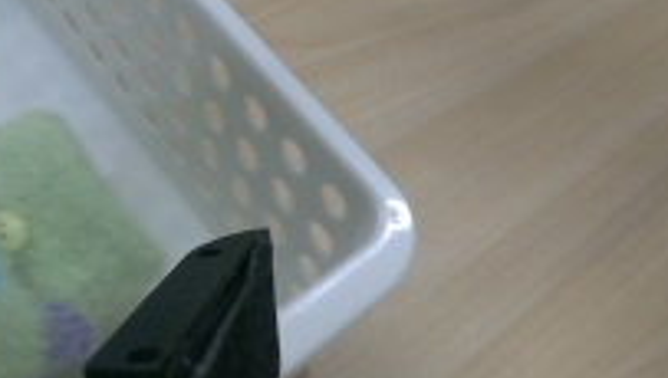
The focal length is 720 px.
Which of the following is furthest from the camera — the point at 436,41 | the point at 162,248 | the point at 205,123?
the point at 436,41

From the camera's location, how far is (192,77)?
0.650ft

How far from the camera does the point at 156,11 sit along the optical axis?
20.0 cm

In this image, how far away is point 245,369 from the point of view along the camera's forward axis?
0.278 feet

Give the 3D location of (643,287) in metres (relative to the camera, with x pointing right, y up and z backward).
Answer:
(0.116, -0.037, -0.252)

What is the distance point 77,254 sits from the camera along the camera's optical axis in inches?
7.42

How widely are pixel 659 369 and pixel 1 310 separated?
0.657ft

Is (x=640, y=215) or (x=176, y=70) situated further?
(x=640, y=215)

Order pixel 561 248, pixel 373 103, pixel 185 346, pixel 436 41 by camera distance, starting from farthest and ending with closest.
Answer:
pixel 436 41, pixel 373 103, pixel 561 248, pixel 185 346

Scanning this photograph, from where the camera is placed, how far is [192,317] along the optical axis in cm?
7.7

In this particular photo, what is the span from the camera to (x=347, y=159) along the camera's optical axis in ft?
0.513

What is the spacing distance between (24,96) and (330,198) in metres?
0.137

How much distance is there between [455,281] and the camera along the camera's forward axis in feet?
0.790

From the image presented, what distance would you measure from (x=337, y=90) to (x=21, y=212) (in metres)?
0.129

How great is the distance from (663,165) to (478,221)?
0.097 m

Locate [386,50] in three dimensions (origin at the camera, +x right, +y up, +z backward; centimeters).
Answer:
(2.3, 5.7, -30.0)

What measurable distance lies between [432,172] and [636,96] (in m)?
0.116

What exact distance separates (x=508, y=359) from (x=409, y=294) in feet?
0.128

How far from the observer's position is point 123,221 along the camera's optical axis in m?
0.200

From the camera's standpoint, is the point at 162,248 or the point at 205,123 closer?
the point at 205,123

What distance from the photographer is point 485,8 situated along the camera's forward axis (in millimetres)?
328

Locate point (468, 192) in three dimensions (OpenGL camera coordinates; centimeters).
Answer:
(5.1, -0.1, -26.4)

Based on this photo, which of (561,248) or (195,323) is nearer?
(195,323)
